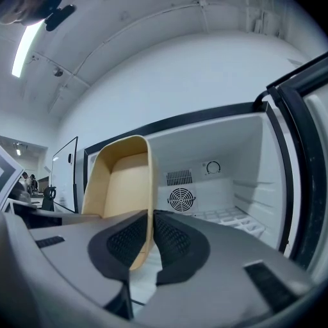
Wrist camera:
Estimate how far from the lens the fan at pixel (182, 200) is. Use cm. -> Roughly 32.6 centimeters.
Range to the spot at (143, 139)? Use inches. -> Roughly 5.3 inches.
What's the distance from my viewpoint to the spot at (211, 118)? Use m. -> Roughly 0.133 meters.
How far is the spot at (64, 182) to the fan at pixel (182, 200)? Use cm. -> Roughly 148.1 centimeters.
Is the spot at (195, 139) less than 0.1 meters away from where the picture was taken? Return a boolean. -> False
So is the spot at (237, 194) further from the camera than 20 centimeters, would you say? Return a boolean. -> True
